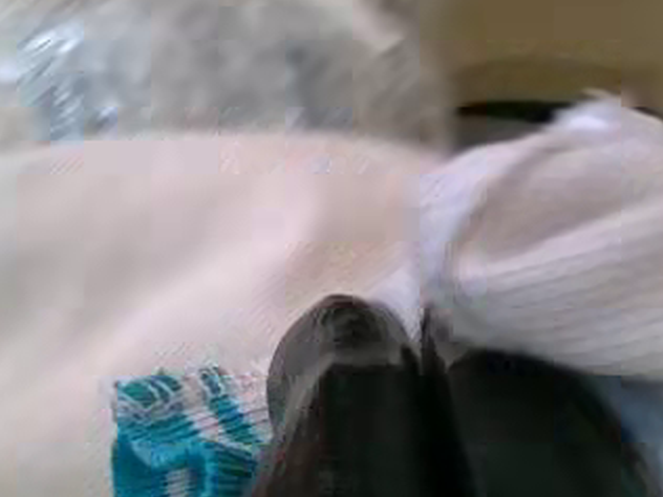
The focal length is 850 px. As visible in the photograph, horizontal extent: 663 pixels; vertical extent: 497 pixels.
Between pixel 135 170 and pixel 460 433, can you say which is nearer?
pixel 460 433

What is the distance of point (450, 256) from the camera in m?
0.07

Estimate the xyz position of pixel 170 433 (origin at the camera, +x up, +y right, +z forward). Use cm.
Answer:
(-2.1, -1.8, 9.9)

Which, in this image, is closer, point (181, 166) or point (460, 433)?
point (460, 433)

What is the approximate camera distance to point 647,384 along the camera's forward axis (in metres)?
0.07

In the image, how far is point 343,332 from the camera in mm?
74

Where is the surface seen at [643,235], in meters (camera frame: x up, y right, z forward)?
(0.001, 0.024, 0.064)

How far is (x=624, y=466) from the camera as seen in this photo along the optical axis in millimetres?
61

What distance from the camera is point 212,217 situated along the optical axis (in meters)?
0.14

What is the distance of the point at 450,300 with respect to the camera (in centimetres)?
6.8

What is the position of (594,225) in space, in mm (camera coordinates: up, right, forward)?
(2, 21, 66)

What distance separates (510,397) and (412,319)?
1.6 cm

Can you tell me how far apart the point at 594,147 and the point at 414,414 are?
27 mm

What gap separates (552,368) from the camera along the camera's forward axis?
0.07 meters

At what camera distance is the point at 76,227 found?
0.14 meters

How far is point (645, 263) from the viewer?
0.06 metres

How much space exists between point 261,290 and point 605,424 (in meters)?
0.07

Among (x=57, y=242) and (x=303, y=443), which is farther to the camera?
(x=57, y=242)

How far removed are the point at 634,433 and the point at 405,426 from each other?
0.02 m
